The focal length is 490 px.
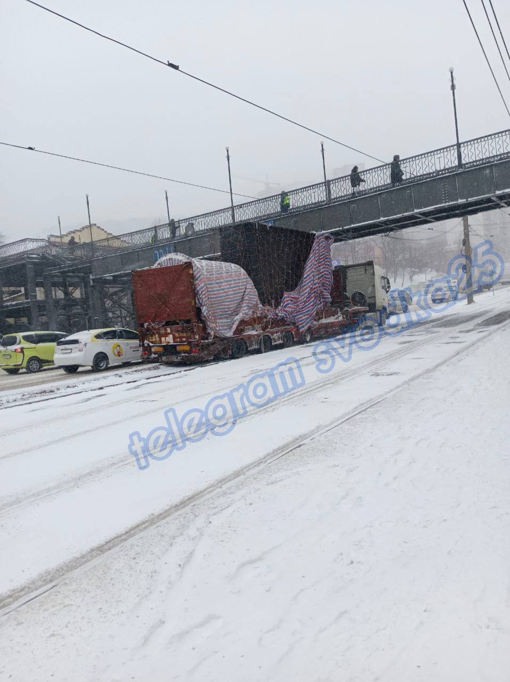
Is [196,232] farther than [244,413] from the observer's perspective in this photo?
Yes

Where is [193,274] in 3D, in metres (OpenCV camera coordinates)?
(-1.93, -2.09, 15.34)

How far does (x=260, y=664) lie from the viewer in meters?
2.39

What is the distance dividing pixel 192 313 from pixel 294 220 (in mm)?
11611

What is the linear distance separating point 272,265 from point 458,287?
1597 inches

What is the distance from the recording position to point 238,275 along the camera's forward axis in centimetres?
1669

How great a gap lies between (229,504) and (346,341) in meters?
15.0

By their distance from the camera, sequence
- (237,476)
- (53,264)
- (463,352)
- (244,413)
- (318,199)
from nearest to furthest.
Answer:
(237,476)
(244,413)
(463,352)
(318,199)
(53,264)

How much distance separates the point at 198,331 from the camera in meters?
15.3

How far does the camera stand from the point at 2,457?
6.29 meters

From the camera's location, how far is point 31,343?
18.4 m

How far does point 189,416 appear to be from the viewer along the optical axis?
304 inches

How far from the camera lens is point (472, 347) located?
13.0m

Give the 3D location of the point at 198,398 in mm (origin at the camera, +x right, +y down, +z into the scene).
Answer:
(-1071, 1091, 9211)

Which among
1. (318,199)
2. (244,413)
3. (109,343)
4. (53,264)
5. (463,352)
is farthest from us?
(53,264)

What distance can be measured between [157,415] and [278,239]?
11.7 meters

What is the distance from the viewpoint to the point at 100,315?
3588cm

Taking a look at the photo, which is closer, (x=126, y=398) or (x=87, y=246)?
(x=126, y=398)

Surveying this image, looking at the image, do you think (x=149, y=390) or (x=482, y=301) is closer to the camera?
(x=149, y=390)

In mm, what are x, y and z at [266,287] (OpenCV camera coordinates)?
(439, -1960, 17859)

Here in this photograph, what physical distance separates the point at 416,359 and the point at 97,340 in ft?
33.6

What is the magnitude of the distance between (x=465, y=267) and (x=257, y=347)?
27.7 meters

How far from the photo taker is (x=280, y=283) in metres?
18.5
